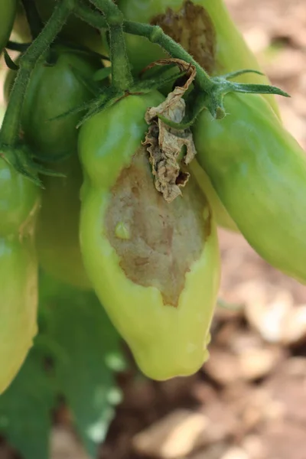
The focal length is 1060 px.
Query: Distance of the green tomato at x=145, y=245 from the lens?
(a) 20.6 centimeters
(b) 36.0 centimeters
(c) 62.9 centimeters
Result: (b) 36.0 centimeters
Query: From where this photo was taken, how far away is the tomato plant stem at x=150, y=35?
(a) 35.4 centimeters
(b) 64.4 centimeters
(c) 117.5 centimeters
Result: (a) 35.4 centimeters
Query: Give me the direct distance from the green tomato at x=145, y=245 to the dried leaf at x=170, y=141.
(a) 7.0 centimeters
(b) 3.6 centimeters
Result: (b) 3.6 centimeters
